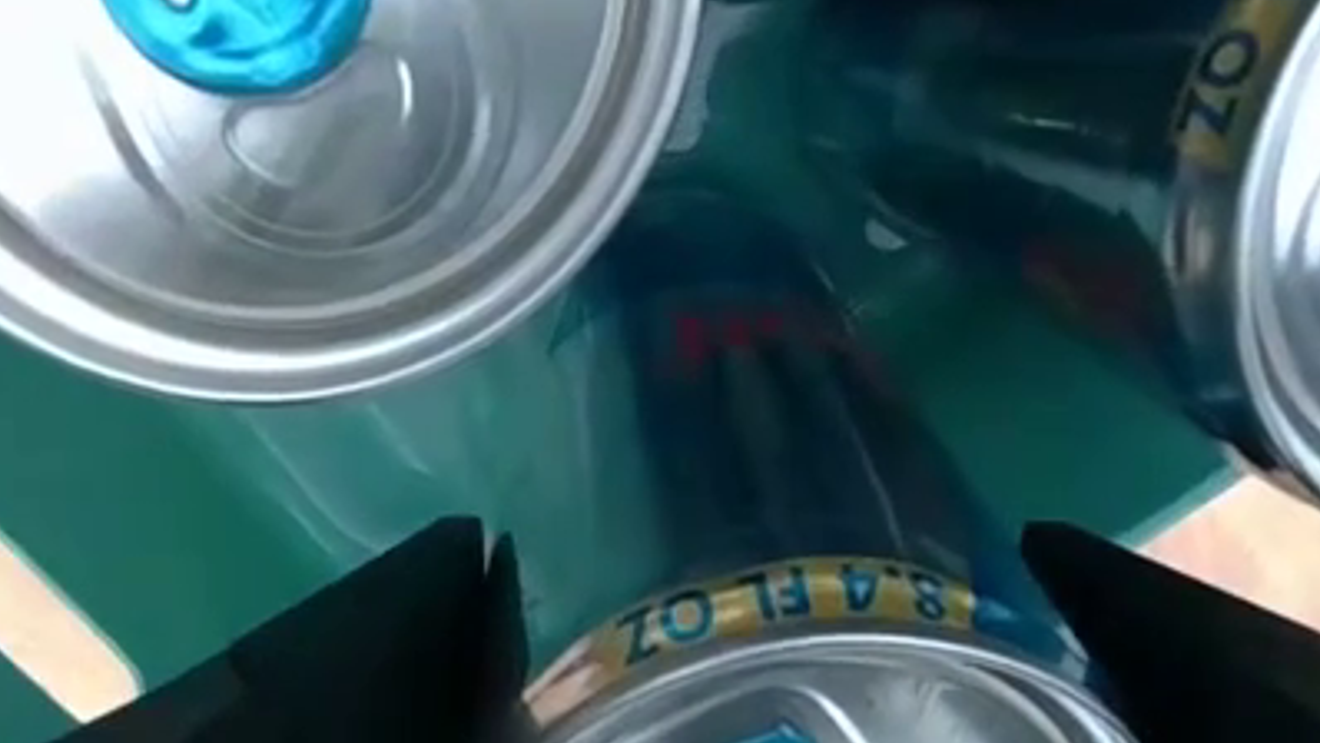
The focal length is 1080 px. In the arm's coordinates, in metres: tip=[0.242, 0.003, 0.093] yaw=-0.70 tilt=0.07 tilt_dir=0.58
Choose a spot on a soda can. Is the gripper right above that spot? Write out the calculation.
Soda can: pixel (837, 688)
Where the gripper would land: (757, 548)
Offset right in the picture ~ 0.001 m
Offset up in the picture ~ 0.008 m (measured parallel to the ground, though from here the point appears below the landing spot)
Picture right, in the arm's axes = (cos(yaw), sin(yaw)) = (cos(-0.70), sin(-0.70)) = (0.765, -0.644)
Picture up, in the arm's axes = (-sin(yaw), cos(yaw)) = (0.644, 0.765)
Move = offset right * picture right + offset up * picture up = 0.001 * (0.765, -0.644) + 0.008 * (0.644, 0.765) = (0.006, 0.005) m
New position = tip + move = (0.242, 0.003) + (0.006, 0.005) = (0.248, 0.008) m
Length of the move = sqrt(0.006**2 + 0.005**2) = 0.008 m
Lined up (within 0.02 m)? 0.008 < 0.02, so yes
